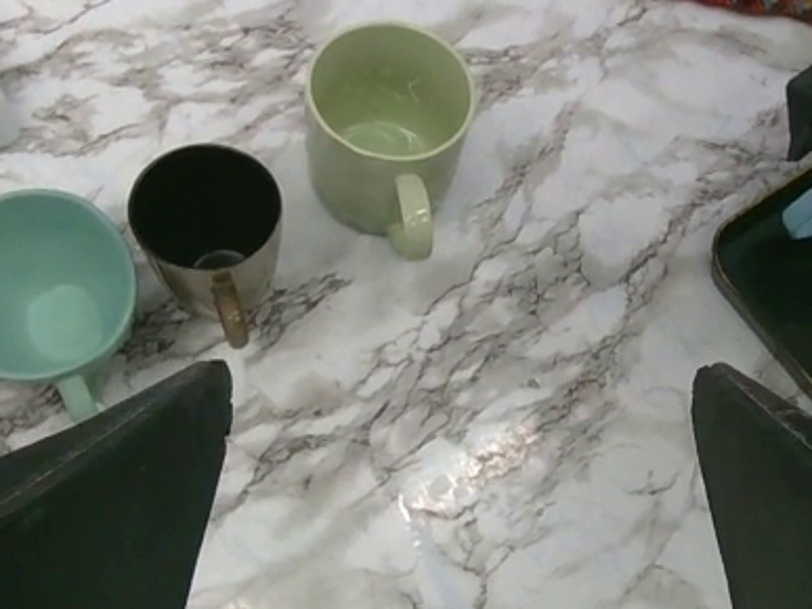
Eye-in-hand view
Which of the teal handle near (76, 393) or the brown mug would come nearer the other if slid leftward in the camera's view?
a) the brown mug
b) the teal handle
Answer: a
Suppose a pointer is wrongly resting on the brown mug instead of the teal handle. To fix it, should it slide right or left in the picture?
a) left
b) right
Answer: a
